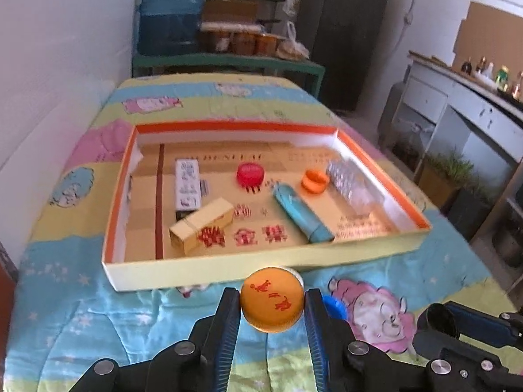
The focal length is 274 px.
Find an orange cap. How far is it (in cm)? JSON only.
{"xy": [271, 300], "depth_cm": 11.7}
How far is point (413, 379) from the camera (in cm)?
6.6
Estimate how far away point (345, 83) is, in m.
2.069
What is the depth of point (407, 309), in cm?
21.2
